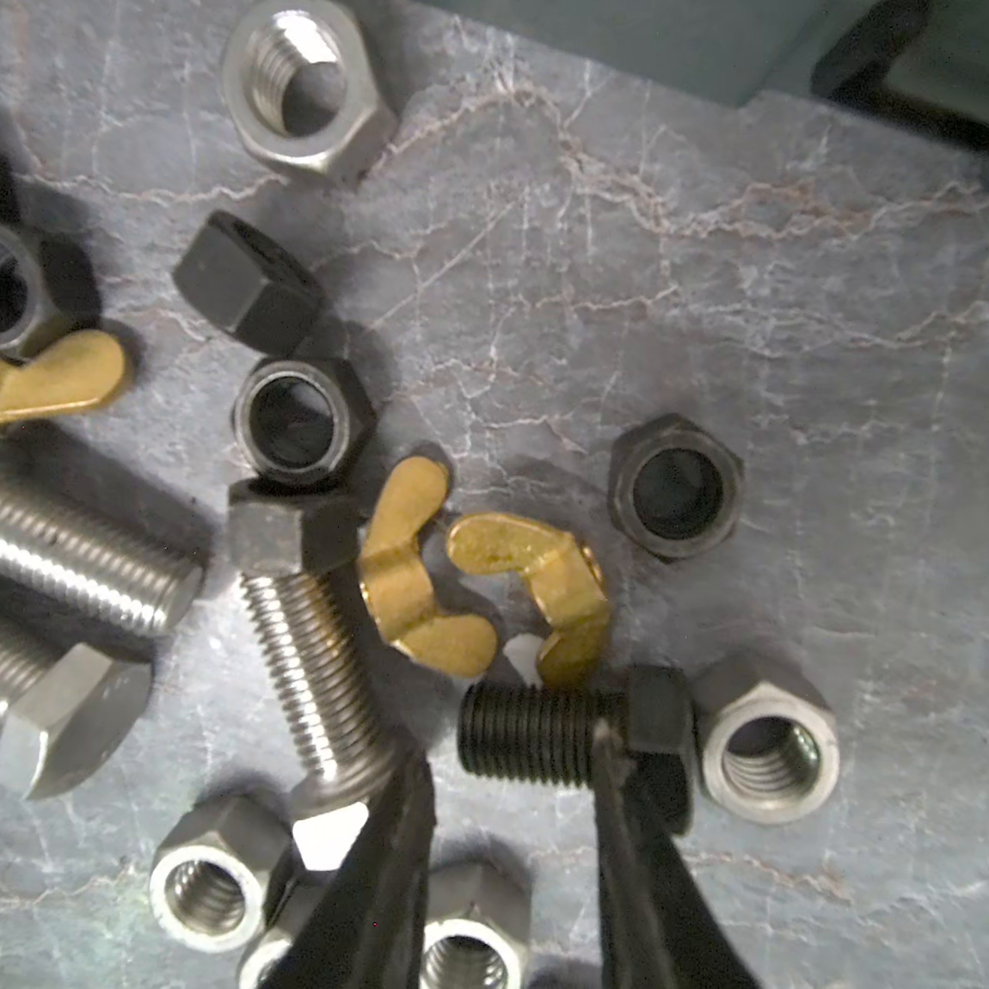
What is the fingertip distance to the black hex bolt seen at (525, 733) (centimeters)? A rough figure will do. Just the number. 1
